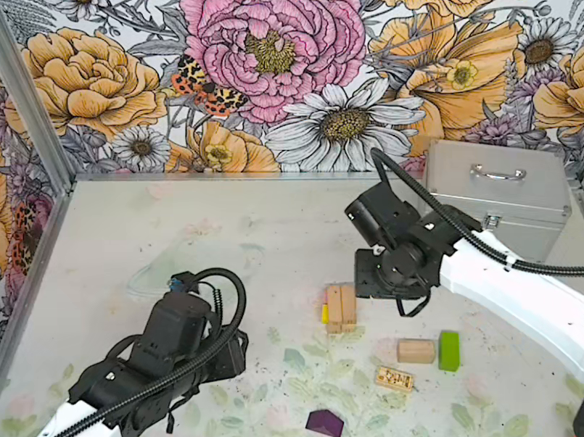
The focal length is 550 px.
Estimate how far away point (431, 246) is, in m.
0.583
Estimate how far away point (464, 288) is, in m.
0.581
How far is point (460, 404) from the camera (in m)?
0.906
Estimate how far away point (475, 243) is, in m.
0.561
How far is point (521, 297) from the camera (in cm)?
51.6
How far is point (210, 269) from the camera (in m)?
0.692
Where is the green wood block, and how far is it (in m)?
(450, 344), 0.945 m
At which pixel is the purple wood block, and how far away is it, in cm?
(328, 424), 87.7 cm
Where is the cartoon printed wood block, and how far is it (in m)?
(395, 380), 0.917 m
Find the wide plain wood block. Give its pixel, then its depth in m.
(410, 351), 0.935 m
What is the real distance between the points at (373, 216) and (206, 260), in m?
0.514
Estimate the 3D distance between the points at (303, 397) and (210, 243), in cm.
37.9
